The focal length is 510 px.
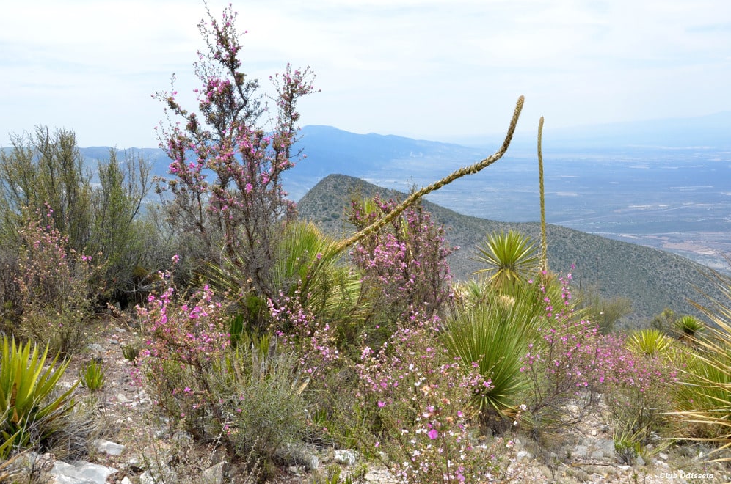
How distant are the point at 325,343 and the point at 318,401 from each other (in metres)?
0.52

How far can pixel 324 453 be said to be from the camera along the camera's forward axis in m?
4.10

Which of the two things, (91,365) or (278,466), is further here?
(91,365)

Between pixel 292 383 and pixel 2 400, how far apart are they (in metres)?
2.13

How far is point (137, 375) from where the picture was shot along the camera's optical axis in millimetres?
4168

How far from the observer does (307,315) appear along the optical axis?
483 cm

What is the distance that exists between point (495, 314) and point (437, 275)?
1.44m

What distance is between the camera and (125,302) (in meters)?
8.62

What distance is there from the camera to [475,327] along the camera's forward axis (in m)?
5.34

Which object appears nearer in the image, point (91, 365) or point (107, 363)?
point (91, 365)

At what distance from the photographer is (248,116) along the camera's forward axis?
23.0 feet

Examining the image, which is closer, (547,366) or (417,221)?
(547,366)

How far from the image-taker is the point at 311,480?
3.63 meters

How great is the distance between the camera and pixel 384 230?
6.81 meters

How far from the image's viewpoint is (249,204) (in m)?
5.65

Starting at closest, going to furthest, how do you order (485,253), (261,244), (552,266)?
1. (261,244)
2. (485,253)
3. (552,266)

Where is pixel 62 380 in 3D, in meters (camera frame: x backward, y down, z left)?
(-5.12, 1.39, 3.05)

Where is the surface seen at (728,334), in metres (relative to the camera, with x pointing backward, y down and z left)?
(-4.55, 0.82, -3.25)

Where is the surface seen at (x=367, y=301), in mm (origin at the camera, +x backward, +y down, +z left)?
(-6211, 730, -22)

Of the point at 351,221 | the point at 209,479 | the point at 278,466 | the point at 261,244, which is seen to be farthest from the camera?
the point at 351,221

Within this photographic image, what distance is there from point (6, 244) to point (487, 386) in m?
7.05

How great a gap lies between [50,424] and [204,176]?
3.32m

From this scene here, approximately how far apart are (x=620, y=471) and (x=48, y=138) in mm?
9354
